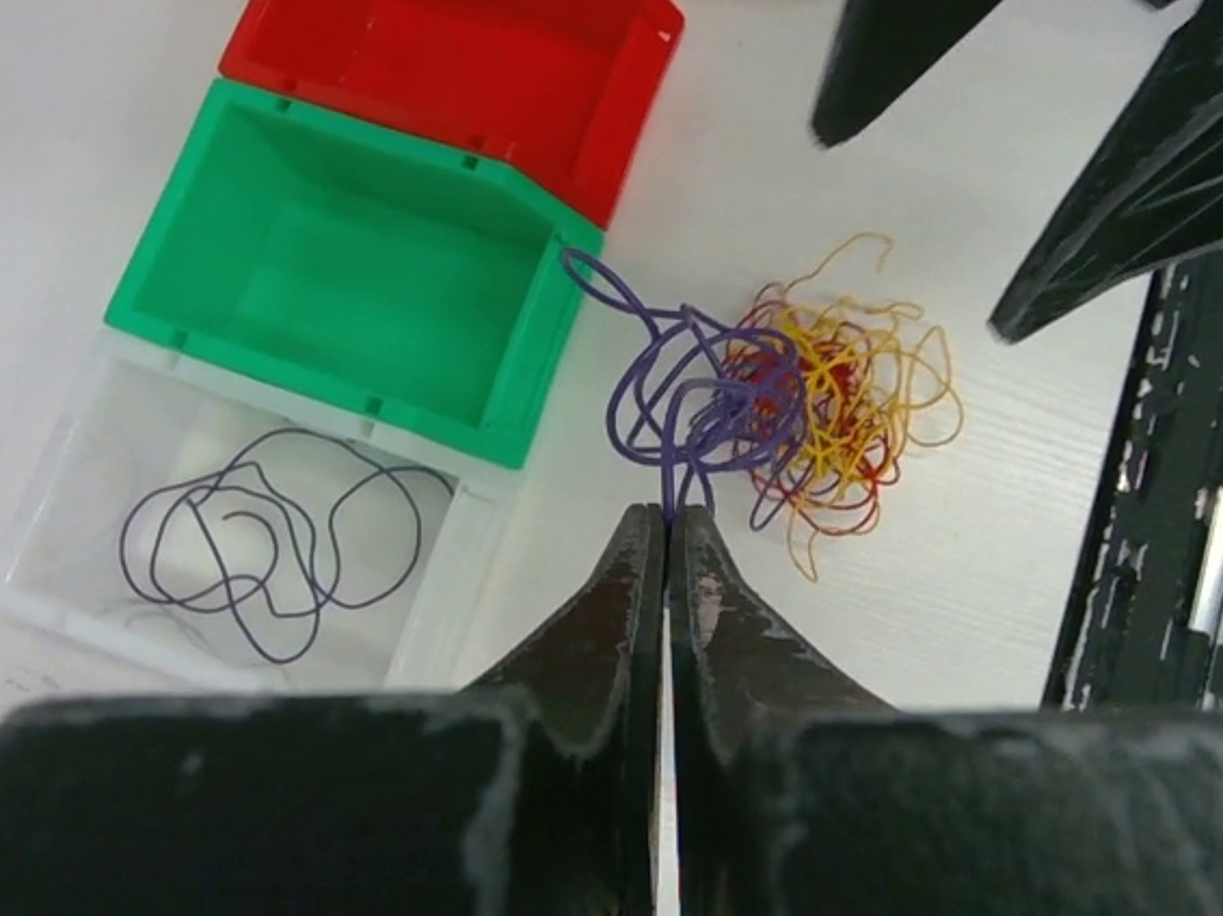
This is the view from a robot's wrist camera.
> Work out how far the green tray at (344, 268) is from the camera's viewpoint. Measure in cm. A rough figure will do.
47
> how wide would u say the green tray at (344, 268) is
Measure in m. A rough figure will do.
0.12
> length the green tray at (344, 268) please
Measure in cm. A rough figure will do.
18
